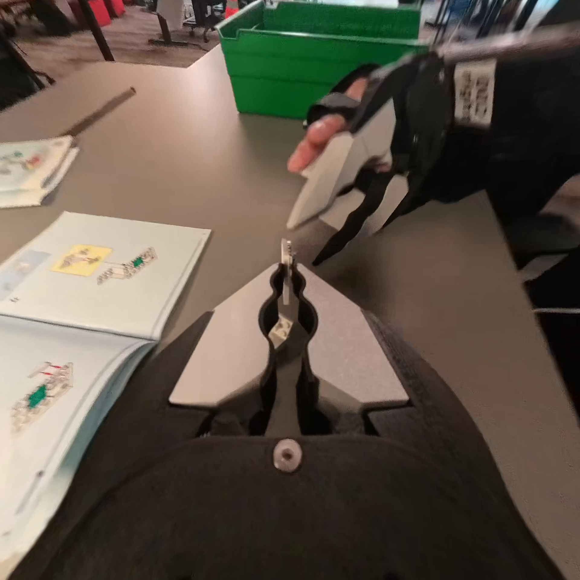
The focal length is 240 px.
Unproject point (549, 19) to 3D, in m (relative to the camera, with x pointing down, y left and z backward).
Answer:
(-0.718, -0.689, -0.645)

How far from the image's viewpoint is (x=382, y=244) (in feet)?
0.828

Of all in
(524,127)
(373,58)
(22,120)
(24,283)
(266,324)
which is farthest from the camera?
(22,120)

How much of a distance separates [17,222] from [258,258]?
0.272 meters

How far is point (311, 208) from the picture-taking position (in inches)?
5.89

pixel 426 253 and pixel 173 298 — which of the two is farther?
pixel 426 253

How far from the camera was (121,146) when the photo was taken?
1.163 ft

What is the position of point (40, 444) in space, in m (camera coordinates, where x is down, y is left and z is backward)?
(0.080, 0.129, -0.126)

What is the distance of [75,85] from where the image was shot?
47.7cm

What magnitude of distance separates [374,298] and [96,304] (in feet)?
0.789

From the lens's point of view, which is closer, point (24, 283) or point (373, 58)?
point (24, 283)

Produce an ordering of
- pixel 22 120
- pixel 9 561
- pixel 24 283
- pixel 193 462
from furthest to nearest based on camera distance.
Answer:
1. pixel 22 120
2. pixel 24 283
3. pixel 9 561
4. pixel 193 462

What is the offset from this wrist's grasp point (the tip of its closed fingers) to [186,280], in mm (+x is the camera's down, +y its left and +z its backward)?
(6, 95, -72)

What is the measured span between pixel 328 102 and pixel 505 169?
0.883 feet

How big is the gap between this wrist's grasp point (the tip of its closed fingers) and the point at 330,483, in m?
0.118

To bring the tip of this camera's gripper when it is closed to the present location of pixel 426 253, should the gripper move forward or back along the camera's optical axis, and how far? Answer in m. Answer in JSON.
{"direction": "forward", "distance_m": 0.093}

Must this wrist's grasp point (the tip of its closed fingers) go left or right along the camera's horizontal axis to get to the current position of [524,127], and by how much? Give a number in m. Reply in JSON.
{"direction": "right", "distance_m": 0.250}

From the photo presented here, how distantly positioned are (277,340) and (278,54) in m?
0.390

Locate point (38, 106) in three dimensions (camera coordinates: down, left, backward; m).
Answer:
(-0.321, 0.440, -0.425)

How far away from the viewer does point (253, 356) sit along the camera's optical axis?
7.7cm

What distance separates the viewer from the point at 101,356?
0.158 meters

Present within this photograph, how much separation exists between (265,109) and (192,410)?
476mm

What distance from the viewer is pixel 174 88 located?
0.474 m

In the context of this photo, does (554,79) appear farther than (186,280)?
No

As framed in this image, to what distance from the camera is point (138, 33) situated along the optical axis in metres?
3.644

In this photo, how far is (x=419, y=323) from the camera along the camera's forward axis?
0.204 meters

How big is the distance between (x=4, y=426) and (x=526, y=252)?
0.635 meters
